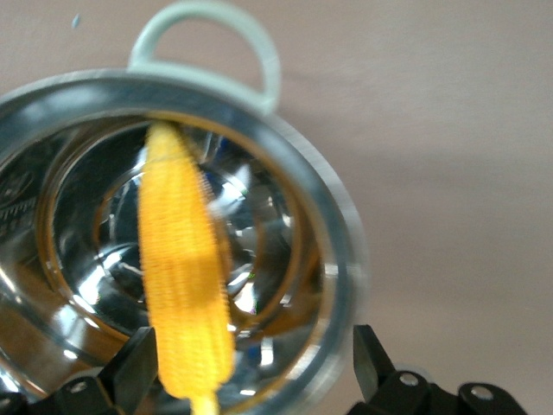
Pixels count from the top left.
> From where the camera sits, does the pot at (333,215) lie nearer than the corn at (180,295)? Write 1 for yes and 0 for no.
1
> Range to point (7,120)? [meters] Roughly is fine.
Along the camera's viewing axis, point (7,120) is 0.15 m out.
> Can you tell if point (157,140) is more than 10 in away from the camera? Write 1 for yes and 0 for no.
0
